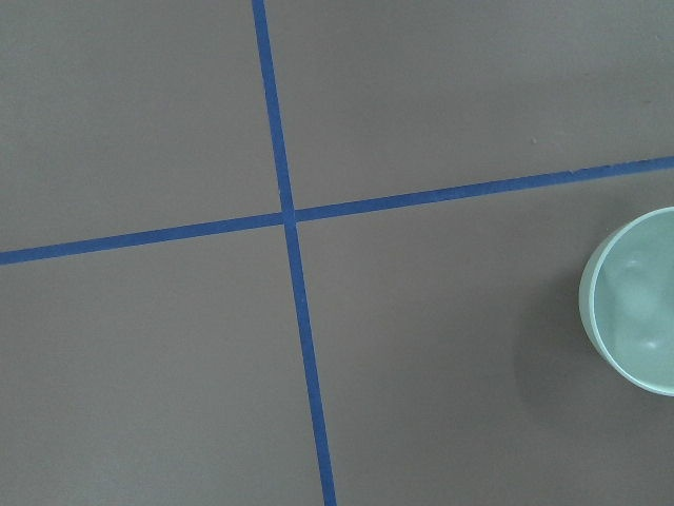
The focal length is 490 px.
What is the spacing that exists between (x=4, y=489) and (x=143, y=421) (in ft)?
0.414

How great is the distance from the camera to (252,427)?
395 mm

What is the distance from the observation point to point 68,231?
392 millimetres

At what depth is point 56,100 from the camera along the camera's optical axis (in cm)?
39.2

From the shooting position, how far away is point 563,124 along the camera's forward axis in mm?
399

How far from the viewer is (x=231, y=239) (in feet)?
1.295

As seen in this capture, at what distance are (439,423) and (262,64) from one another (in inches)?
12.73

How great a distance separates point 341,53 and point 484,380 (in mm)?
289

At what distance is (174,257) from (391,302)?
0.178m

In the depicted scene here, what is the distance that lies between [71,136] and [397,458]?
14.54 inches

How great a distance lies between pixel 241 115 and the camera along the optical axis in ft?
1.294

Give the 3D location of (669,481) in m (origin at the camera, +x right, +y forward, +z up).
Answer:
(0.275, 0.402, -0.186)

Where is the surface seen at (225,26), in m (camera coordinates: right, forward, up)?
(-0.090, 0.394, 0.184)

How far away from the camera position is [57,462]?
393 mm

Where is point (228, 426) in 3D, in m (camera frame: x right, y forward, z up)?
(-0.088, 0.395, -0.137)

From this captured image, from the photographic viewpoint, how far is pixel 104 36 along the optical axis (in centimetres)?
39.2

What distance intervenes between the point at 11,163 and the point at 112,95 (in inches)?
3.86

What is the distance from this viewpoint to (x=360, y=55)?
1.298 ft
